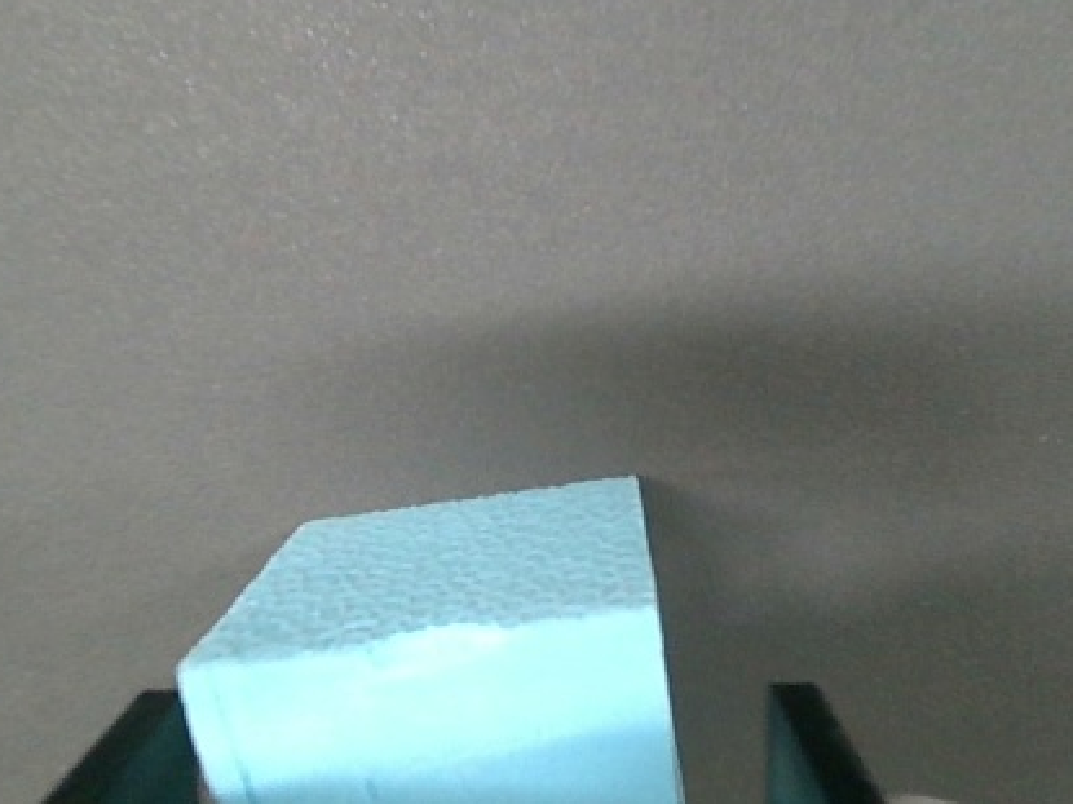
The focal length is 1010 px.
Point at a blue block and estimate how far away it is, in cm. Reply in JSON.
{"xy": [427, 707], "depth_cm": 11.3}
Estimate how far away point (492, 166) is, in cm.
16.4
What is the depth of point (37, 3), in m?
0.162
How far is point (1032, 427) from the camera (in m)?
0.168
